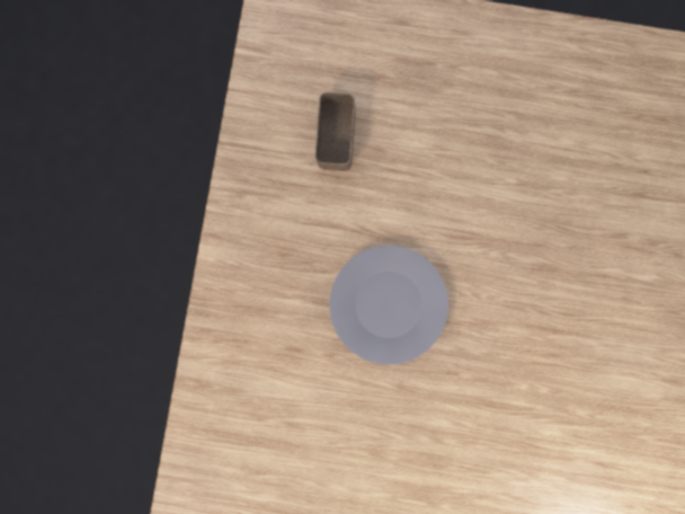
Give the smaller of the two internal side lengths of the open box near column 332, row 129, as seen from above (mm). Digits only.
48

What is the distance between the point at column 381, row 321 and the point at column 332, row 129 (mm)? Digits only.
301

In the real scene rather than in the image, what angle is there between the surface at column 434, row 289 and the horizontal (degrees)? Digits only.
15

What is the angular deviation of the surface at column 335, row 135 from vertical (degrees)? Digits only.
90

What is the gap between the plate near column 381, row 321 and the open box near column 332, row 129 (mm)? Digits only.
124

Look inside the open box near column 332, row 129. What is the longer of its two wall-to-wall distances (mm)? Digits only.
102

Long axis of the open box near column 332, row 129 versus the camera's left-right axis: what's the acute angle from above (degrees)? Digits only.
86

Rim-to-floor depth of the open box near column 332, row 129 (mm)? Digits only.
40

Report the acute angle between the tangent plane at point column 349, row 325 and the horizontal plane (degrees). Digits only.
18

